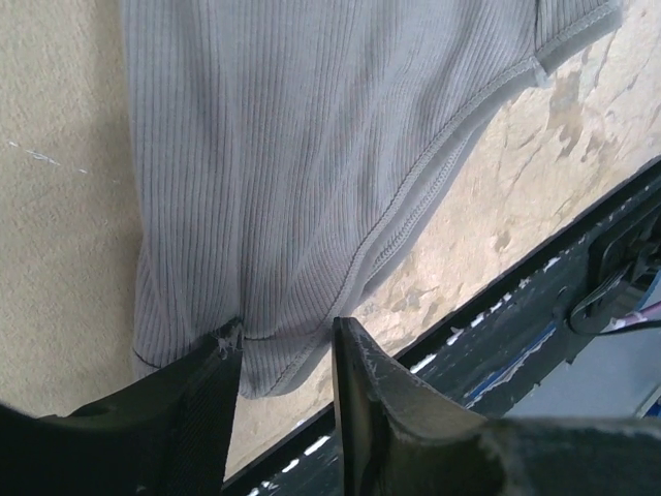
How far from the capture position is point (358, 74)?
139 mm

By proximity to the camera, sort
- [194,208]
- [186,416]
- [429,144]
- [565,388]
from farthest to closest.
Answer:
[565,388], [429,144], [194,208], [186,416]

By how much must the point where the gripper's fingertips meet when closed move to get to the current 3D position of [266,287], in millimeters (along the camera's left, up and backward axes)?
(10, 13, -2)

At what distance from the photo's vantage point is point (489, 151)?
0.655 feet

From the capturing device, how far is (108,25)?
0.097m

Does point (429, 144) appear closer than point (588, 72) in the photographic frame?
Yes

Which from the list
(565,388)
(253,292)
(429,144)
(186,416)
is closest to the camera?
(186,416)

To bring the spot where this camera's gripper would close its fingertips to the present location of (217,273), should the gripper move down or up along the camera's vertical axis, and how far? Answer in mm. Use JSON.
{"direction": "up", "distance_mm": 19}

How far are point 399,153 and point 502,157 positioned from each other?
72 millimetres

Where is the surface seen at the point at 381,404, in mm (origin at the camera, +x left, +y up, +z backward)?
(-9, -28, -80)

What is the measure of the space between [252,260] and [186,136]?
45 mm

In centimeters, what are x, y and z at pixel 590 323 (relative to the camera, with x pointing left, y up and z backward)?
(-20.0, -5.9, -34.5)

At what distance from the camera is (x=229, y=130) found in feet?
0.395

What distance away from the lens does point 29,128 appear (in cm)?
9.5

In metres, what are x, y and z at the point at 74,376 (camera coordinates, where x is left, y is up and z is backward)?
(0.074, -0.037, -0.124)

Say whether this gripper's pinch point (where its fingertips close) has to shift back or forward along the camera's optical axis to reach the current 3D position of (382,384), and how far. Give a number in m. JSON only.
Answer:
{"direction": "back", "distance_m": 0.056}

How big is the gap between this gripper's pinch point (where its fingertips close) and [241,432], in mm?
60

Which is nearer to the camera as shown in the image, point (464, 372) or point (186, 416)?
point (186, 416)

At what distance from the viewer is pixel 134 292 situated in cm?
12.5

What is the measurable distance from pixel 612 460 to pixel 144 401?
0.234 feet

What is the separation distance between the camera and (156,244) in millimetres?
120

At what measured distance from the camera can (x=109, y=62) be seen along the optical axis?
0.100 meters

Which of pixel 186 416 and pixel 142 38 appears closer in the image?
pixel 186 416

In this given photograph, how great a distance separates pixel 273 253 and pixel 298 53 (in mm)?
61

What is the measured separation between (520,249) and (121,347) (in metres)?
0.214

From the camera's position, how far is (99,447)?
1.77 inches

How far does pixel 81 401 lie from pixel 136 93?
0.297 ft
